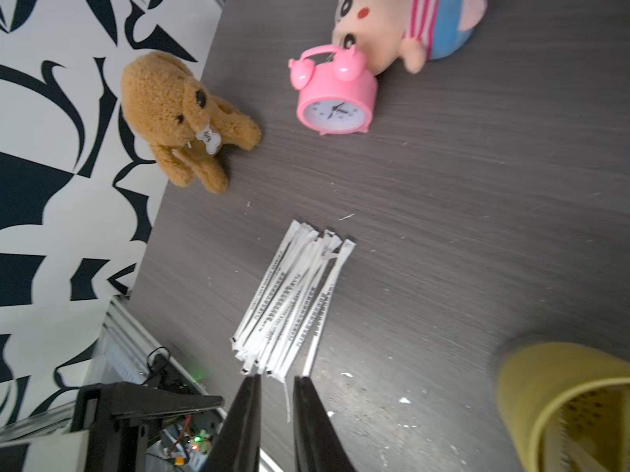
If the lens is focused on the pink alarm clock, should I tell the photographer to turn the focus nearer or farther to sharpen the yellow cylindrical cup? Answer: Nearer
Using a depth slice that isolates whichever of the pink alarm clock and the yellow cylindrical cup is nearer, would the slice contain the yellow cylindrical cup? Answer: Yes
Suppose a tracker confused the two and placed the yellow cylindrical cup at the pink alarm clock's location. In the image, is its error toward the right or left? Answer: Left
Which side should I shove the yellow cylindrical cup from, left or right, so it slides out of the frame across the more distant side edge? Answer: Right
